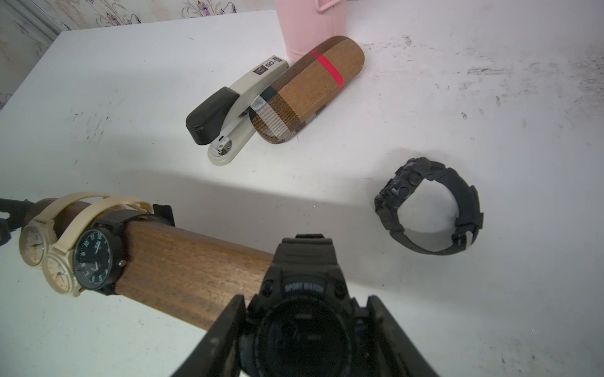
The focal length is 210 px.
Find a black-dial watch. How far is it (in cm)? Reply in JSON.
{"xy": [420, 169], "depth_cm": 17.1}
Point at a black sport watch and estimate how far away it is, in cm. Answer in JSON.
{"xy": [305, 330], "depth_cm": 7.8}
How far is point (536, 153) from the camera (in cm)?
20.5
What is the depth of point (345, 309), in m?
0.078
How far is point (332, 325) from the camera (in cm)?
7.7
